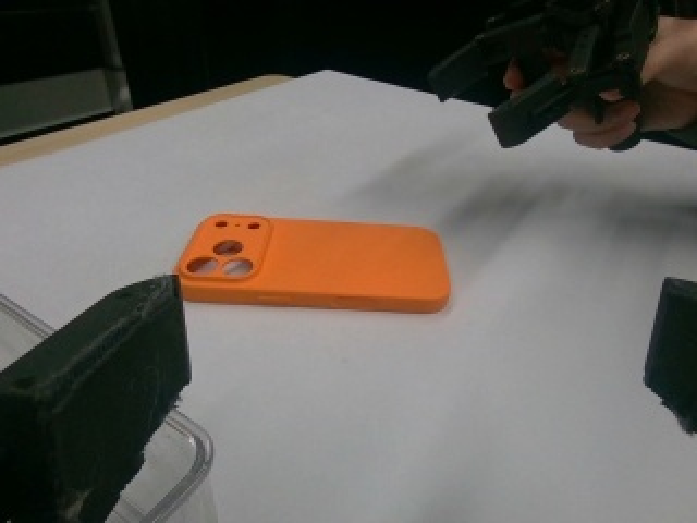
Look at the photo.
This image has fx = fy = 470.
The point at x=112, y=327 has a depth from the camera of 70 mm.
The point at x=77, y=79 has a depth from the camera of 1807 mm.
The distance of the point at x=465, y=151 from the point at x=162, y=299 is about 417 mm.
